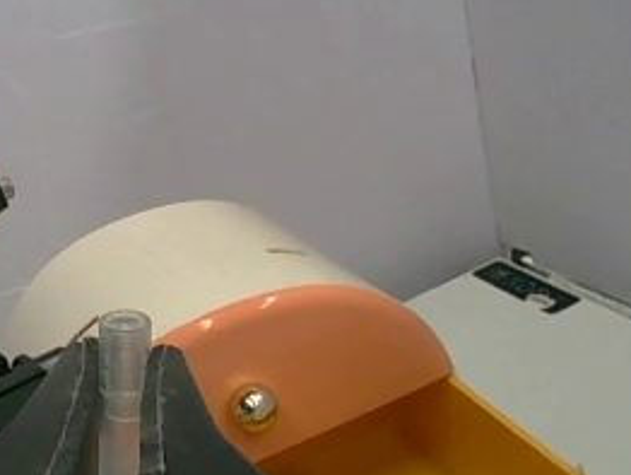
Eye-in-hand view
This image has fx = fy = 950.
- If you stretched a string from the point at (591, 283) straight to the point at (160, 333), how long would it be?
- I get 22.3 inches.
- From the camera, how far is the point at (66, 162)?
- 29.6 inches.
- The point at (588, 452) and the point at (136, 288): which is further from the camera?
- The point at (588, 452) is farther.
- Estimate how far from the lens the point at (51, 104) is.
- Roughly 28.8 inches.
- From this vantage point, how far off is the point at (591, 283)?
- Depth: 35.2 inches.
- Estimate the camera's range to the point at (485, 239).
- Maybe 38.9 inches.
